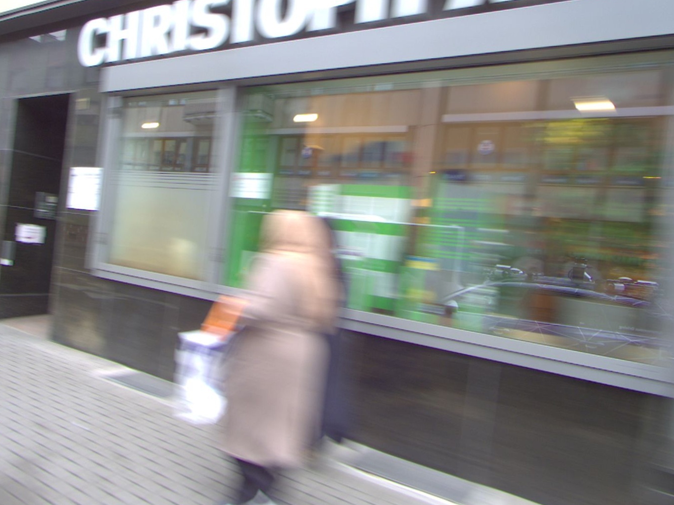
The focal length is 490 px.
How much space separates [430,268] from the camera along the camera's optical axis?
4.23m

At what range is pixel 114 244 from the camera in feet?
16.6

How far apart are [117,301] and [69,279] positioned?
866mm

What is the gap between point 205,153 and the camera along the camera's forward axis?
7.04 m

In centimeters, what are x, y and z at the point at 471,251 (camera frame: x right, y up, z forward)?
(101, 1, 377)

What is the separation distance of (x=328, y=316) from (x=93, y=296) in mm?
3703

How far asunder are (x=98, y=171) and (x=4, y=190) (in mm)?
2144

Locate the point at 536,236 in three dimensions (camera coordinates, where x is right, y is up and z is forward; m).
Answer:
(1.51, 0.12, 3.81)

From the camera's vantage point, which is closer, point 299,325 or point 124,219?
point 299,325

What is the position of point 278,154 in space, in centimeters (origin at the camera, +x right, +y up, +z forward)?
(-57, 93, 481)

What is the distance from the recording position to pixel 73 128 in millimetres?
5487

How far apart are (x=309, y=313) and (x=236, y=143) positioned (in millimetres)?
2320

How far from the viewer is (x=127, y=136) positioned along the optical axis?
5327 mm

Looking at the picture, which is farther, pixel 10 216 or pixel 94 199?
pixel 10 216

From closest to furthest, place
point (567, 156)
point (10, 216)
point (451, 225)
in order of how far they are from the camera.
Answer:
point (567, 156) < point (451, 225) < point (10, 216)

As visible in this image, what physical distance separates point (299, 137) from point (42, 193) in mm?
4355

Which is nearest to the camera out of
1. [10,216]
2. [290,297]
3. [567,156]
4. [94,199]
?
[290,297]

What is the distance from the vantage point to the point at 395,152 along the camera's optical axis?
4346mm

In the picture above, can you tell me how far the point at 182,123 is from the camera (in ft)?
21.7

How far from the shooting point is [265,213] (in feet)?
15.3

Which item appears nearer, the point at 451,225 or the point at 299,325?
the point at 299,325

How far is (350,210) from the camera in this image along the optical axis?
14.2 ft

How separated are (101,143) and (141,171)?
23.0 inches
